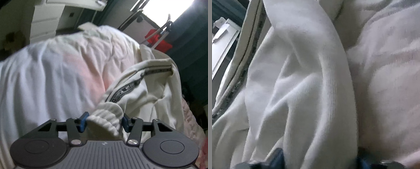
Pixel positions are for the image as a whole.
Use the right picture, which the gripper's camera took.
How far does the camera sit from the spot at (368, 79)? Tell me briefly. Estimated at 20.0 centimetres.
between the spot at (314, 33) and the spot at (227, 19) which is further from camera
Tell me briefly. The spot at (227, 19) is deeper.
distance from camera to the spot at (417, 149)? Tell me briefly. About 12.9 centimetres.
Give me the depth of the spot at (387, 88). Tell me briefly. Estimated at 17.7 centimetres.
